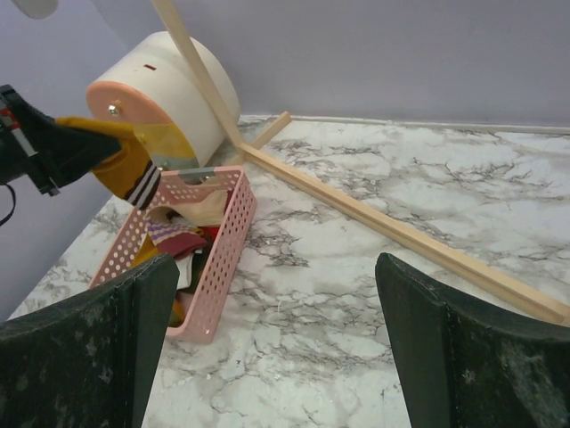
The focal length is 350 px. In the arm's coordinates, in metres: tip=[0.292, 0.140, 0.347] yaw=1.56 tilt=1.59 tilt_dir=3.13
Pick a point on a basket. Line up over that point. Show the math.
Basket: at (227, 241)
Spot straight below the gripper: (374, 421)
Error right in the picture ≈ -0.179 m
Error up in the picture ≈ 0.249 m
Picture right, in the arm's axes = (cos(yaw), sin(yaw)) = (cos(1.56), sin(1.56)) = (0.011, 1.000)
Picture up, in the arm's axes = (-sin(yaw), cos(yaw)) = (-1.000, 0.011)
Move = error right * picture right + error up * picture up = -0.179 * (0.011, 1.000) + 0.249 * (-1.000, 0.011) = (-0.251, -0.176) m
Target = tip + move = (0.292, 0.140) + (-0.251, -0.176) = (0.041, -0.036) m
Length of the move = sqrt((-0.251)^2 + (-0.176)^2) = 0.307 m
Already lined up (within 0.02 m)? 0.307 >= 0.02, so no
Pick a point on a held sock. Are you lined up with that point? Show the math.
Held sock: at (125, 165)
Spot straight below the gripper: (374, 421)
Error right in the picture ≈ -0.236 m
Error up in the picture ≈ 0.251 m
Picture right, in the arm's axes = (cos(yaw), sin(yaw)) = (cos(1.56), sin(1.56)) = (0.011, 1.000)
Picture up, in the arm's axes = (-sin(yaw), cos(yaw)) = (-1.000, 0.011)
Move = error right * picture right + error up * picture up = -0.236 * (0.011, 1.000) + 0.251 * (-1.000, 0.011) = (-0.254, -0.233) m
Target = tip + move = (0.292, 0.140) + (-0.254, -0.233) = (0.038, -0.093) m
Length of the move = sqrt((-0.254)^2 + (-0.233)^2) = 0.345 m
Lined up (within 0.02 m)? 0.345 >= 0.02, so no
